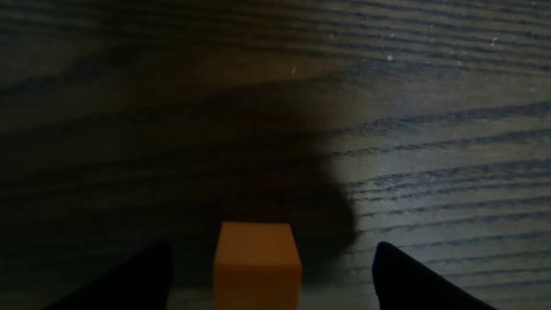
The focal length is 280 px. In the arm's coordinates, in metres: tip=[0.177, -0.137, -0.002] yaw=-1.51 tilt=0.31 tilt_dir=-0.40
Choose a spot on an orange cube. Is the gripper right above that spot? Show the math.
Orange cube: pixel (256, 263)
Going straight down, the gripper lands at: (270, 259)
Offset right in the image ≈ -0.005 m
Offset up in the image ≈ 0.009 m
Image right, in the arm's axes = (cos(yaw), sin(yaw)) = (cos(-1.51), sin(-1.51)) = (0.061, -0.998)
Image up, in the arm's axes = (-sin(yaw), cos(yaw)) = (0.998, 0.061)
Move = offset right × image right + offset up × image up = -0.005 × (0.061, -0.998) + 0.009 × (0.998, 0.061) = (0.009, 0.006) m
Goal = tip + move = (0.177, -0.137) + (0.009, 0.006) = (0.186, -0.131) m
Distance to move = √(0.009² + 0.006²) = 0.011 m
Lined up (within 0.02 m)? 0.011 < 0.02, so yes
